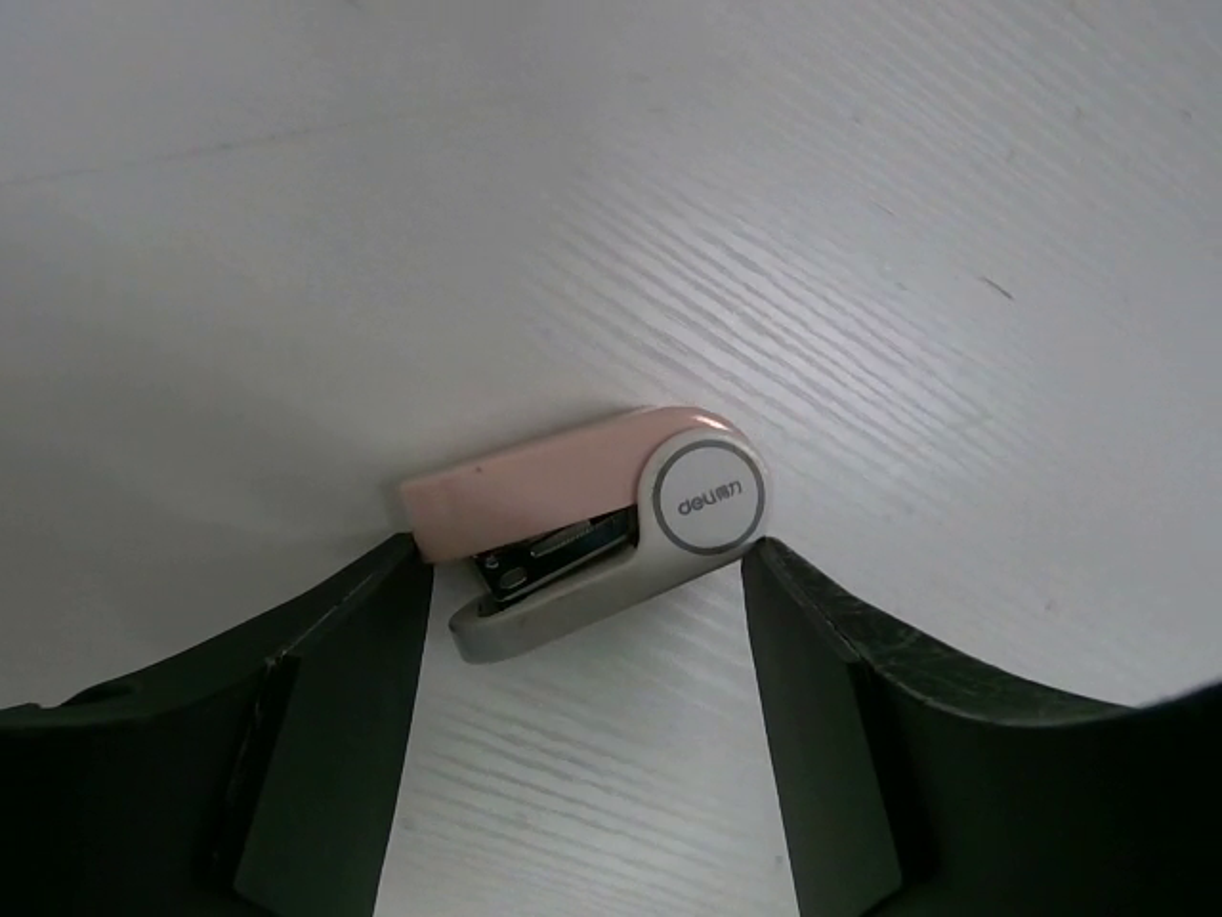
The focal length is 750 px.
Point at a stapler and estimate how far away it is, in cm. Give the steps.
Location: (579, 524)
Endpoints: (472, 565), (764, 467)
Size in pixels = √((764 - 472)² + (565 - 467)²) = 308 px
Real size ≈ 6.0 cm
Distance from the camera = focal length · real size / size in pixels = 750 · 6.0 / 308 = 14.6 cm
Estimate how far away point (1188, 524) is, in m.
0.198
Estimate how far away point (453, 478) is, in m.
0.138
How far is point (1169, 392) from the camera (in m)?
0.191
